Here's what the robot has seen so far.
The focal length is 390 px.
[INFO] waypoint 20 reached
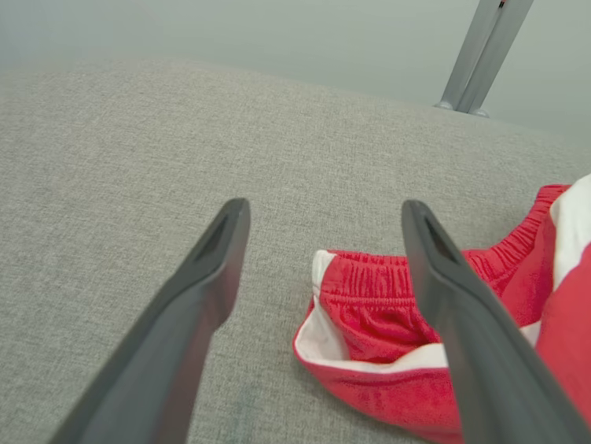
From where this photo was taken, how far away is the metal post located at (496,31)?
approx. 0.572m
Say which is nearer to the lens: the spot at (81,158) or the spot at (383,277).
the spot at (383,277)
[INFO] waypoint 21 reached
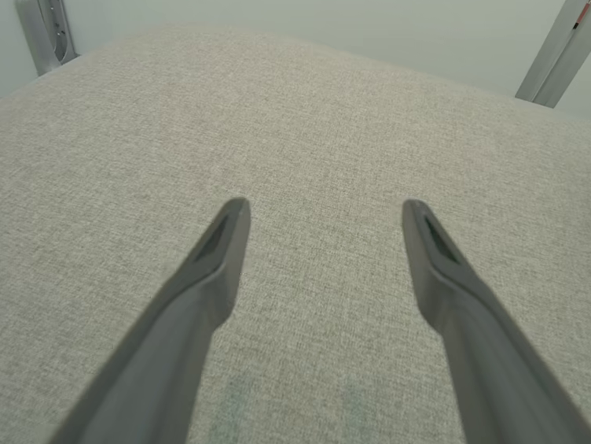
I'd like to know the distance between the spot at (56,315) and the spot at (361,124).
approx. 0.225m
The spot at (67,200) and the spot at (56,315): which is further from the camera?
the spot at (67,200)
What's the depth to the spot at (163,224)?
approx. 0.207m
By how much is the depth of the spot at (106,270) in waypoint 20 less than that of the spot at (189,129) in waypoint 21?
0.064m
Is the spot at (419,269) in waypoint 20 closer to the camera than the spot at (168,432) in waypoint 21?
nope
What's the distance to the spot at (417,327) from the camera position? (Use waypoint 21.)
approx. 0.181m
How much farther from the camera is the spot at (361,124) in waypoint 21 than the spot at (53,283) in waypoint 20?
0.094m
